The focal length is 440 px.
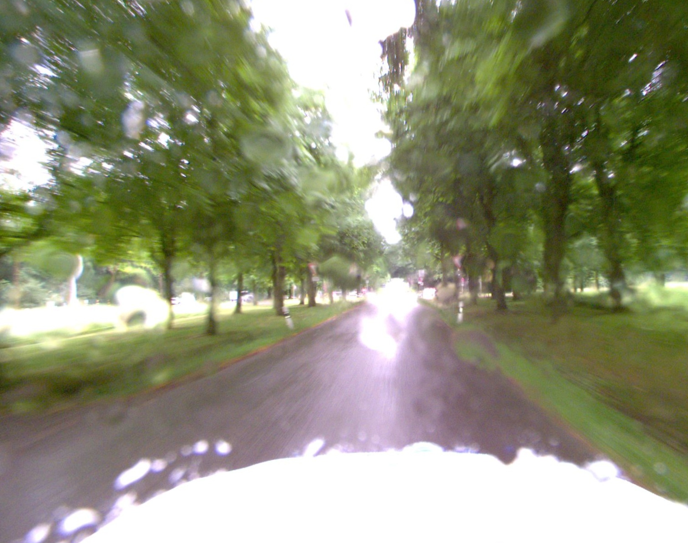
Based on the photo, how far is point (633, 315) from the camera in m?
17.6

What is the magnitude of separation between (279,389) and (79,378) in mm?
4500

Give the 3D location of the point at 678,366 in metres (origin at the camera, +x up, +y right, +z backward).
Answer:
(-1.71, 6.14, -7.37)

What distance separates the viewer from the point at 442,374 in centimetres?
753

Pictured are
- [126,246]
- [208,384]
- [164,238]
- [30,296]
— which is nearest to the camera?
[208,384]

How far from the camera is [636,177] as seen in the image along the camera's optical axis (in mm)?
21873

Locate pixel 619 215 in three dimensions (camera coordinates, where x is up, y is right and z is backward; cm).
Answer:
(288, 1446, -2160)

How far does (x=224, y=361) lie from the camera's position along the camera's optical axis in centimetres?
1079

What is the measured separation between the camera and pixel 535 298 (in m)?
34.5

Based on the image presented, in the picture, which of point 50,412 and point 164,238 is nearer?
point 50,412

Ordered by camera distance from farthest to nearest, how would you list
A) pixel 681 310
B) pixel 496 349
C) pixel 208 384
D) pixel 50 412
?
pixel 681 310, pixel 496 349, pixel 208 384, pixel 50 412

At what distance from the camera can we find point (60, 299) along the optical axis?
274ft

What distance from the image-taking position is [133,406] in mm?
7028

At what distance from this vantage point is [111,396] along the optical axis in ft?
25.9

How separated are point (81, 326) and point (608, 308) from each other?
90.3ft

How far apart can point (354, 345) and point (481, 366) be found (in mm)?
4015

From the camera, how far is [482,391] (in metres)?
6.26

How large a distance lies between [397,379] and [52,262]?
18637 mm

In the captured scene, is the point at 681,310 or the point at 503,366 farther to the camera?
the point at 681,310

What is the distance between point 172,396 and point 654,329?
1399 cm

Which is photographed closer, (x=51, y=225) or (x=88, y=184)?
(x=51, y=225)

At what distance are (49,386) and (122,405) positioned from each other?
2032 millimetres

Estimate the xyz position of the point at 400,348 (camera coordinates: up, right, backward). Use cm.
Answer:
(-187, 144, -1061)
